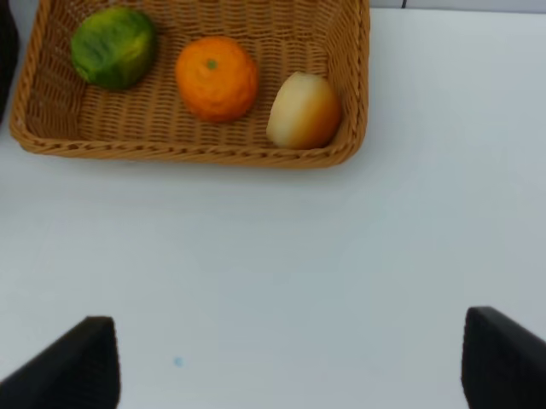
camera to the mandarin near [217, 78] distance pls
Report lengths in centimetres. Maybe 43.9 centimetres.
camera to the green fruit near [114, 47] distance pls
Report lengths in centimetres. Maybe 45.2 centimetres.
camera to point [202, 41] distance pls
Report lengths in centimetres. Maybe 45.2 centimetres.
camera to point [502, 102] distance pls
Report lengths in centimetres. Maybe 49.5 centimetres.
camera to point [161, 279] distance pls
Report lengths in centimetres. Maybe 44.9 centimetres.
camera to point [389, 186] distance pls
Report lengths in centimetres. Maybe 47.0 centimetres.
